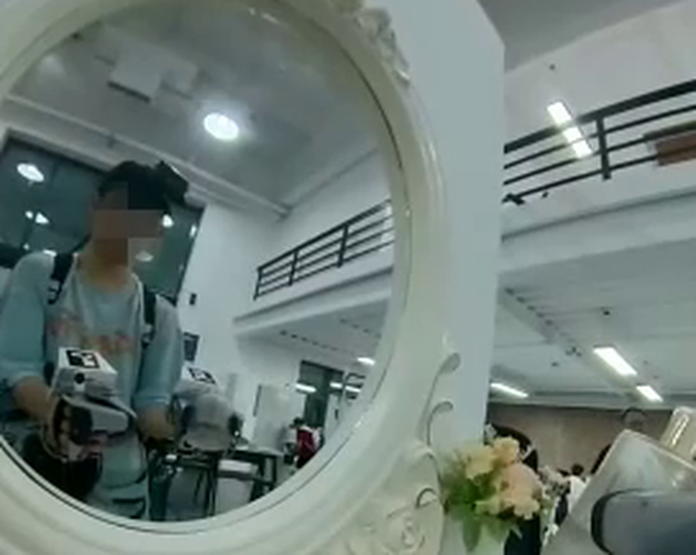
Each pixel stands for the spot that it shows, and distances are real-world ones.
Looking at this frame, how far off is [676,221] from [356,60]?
7.906 feet

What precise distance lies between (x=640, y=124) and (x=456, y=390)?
3.239 metres

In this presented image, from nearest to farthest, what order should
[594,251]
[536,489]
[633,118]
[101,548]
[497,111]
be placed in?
[101,548], [536,489], [497,111], [594,251], [633,118]

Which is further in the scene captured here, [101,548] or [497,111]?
[497,111]

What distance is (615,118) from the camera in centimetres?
281.7

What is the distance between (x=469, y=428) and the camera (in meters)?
0.494

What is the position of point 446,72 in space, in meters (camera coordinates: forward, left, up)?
(0.647, -0.162, 0.357)

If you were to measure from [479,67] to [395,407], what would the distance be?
740mm

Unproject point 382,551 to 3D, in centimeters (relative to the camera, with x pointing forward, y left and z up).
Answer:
(34.0, -3.5, -28.8)

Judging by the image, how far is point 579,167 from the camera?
2.843 meters

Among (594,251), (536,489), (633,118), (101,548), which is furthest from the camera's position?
(633,118)

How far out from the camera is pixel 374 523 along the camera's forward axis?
34.9 cm

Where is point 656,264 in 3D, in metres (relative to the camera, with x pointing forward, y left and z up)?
(2.305, -2.137, 0.195)

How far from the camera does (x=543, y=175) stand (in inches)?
121.70

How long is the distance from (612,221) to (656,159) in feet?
2.206

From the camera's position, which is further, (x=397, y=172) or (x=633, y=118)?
(x=633, y=118)

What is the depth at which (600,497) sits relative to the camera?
0.120 metres

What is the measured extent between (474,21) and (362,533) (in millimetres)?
1033

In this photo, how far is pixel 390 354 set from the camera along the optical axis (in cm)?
44.5

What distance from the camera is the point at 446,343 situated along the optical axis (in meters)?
0.460

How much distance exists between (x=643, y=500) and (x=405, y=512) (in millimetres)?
336

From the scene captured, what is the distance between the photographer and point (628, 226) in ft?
7.113

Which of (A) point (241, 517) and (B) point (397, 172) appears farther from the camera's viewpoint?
(B) point (397, 172)
